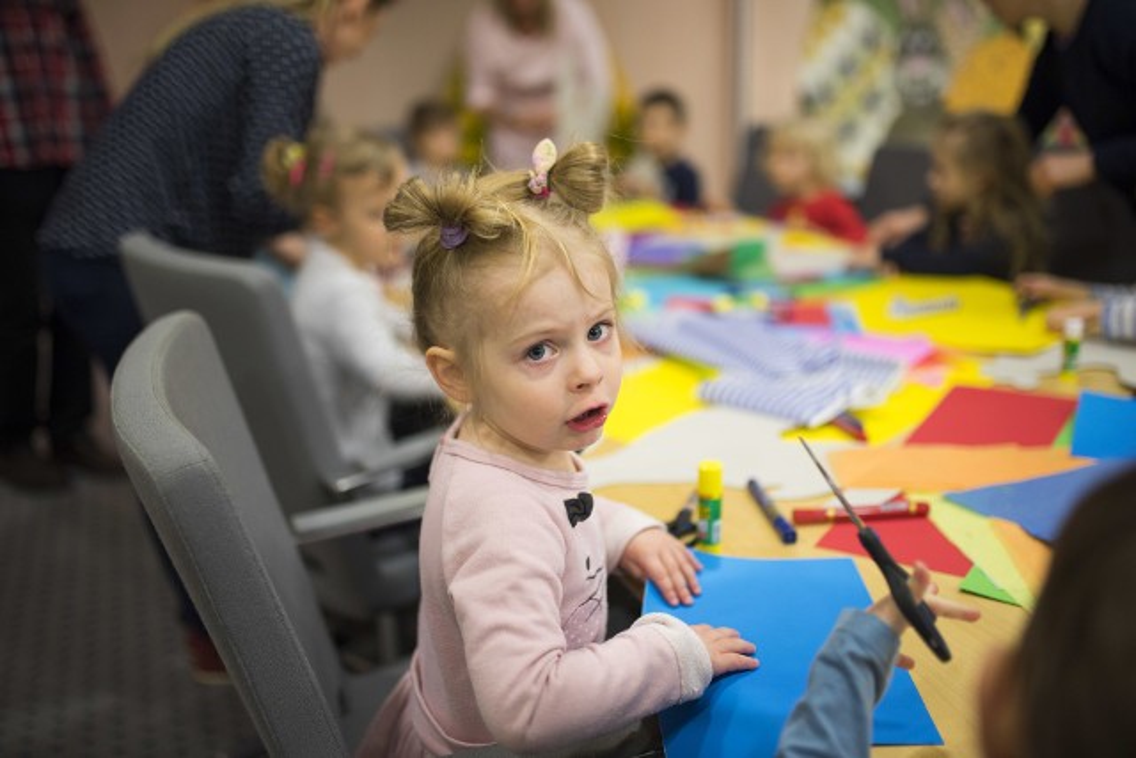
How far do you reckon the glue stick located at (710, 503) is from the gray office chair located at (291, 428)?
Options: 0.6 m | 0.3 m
0.6 m
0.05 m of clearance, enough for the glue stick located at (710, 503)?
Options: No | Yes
Yes
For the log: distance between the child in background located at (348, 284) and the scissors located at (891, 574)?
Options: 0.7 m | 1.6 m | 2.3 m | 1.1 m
1.1 m
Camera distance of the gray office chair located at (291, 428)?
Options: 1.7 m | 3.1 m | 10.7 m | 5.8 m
1.7 m
